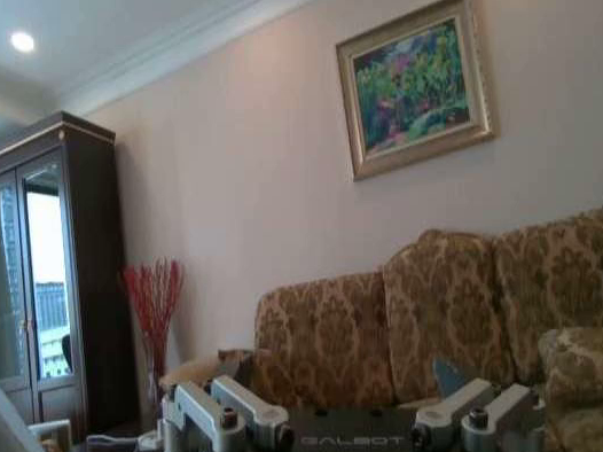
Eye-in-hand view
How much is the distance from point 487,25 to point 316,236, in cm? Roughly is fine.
131 centimetres
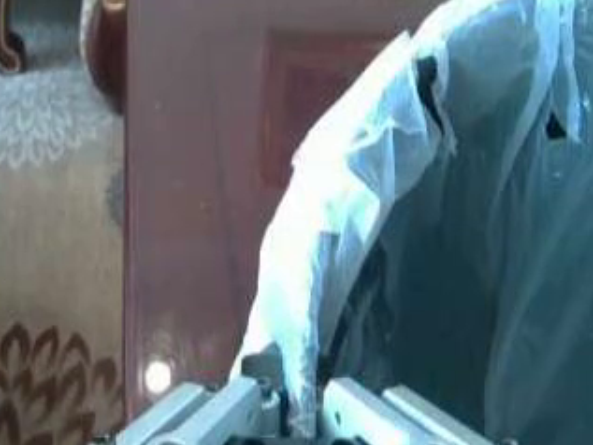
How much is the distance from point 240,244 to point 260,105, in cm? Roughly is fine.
18 centimetres
